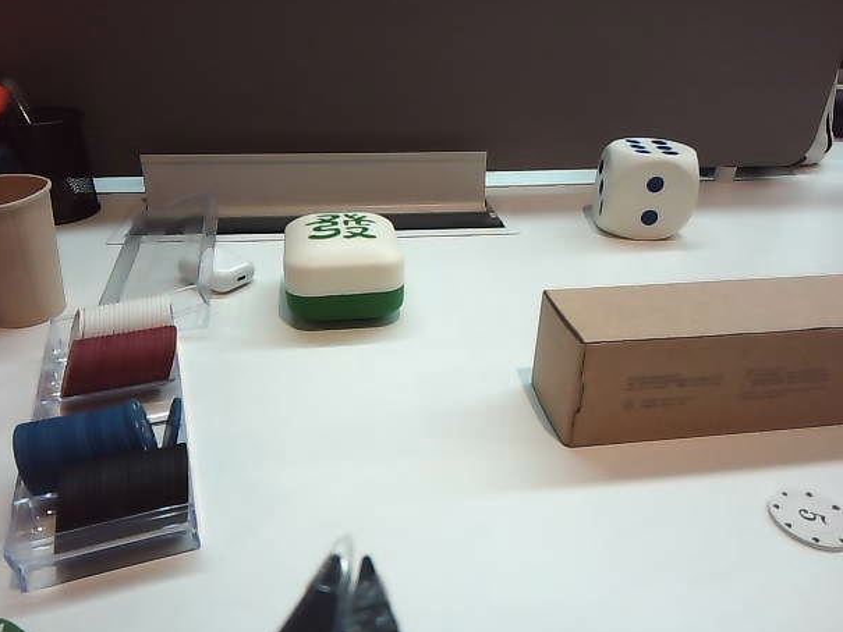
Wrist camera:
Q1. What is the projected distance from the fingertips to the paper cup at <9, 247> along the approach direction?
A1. around 33.3 cm

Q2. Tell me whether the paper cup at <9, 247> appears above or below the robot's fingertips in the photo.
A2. above

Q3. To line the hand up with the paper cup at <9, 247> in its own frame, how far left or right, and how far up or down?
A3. 26.3 cm left; 8.0 cm down

